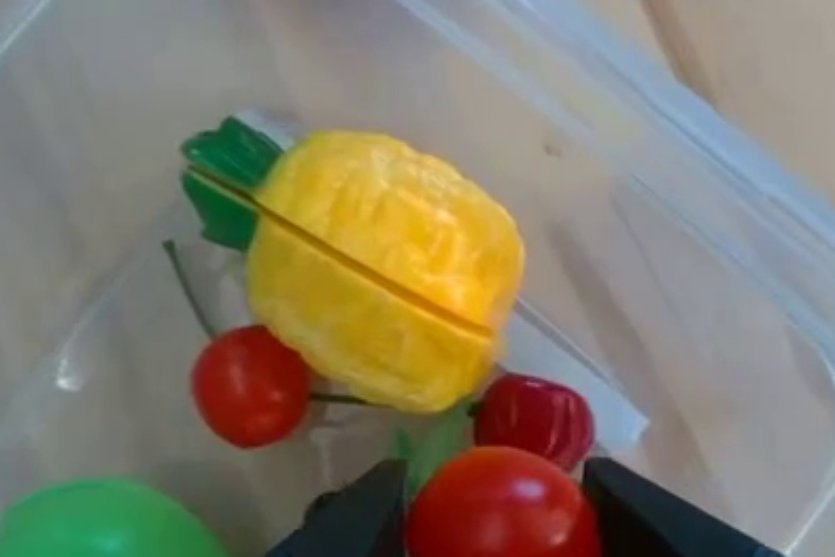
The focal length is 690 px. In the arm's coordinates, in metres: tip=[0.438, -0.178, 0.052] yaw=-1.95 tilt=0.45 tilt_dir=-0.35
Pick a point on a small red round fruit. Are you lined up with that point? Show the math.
Small red round fruit: at (504, 532)
Going straight down, the gripper lands at: (495, 488)
Error right in the image ~ -0.001 m
Error up in the image ~ -0.004 m
Image right, in the arm's axes = (cos(yaw), sin(yaw)) = (cos(-1.95), sin(-1.95)) = (-0.370, -0.929)
Image up, in the arm's axes = (-sin(yaw), cos(yaw)) = (0.929, -0.370)
Move = error right * image right + error up * image up = -0.001 * (-0.370, -0.929) + (-0.004) * (0.929, -0.370) = (-0.003, 0.002) m
Goal = tip + move = (0.438, -0.178) + (-0.003, 0.002) = (0.435, -0.176) m
Length of the move = sqrt((-0.003)**2 + 0.002**2) = 0.004 m
Lined up (within 0.02 m)? 0.004 < 0.02, so yes
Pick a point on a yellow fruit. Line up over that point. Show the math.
Yellow fruit: at (381, 262)
Going straight down, the gripper lands at: (495, 488)
Error right in the image ~ -0.020 m
Error up in the image ~ 0.038 m
Image right, in the arm's axes = (cos(yaw), sin(yaw)) = (cos(-1.95), sin(-1.95)) = (-0.370, -0.929)
Image up, in the arm's axes = (-sin(yaw), cos(yaw)) = (0.929, -0.370)
Move = error right * image right + error up * image up = -0.020 * (-0.370, -0.929) + 0.038 * (0.929, -0.370) = (0.043, 0.005) m
Goal = tip + move = (0.438, -0.178) + (0.043, 0.005) = (0.481, -0.173) m
Length of the move = sqrt(0.043**2 + 0.005**2) = 0.043 m
Already lined up (within 0.02 m)? 0.043 >= 0.02, so no
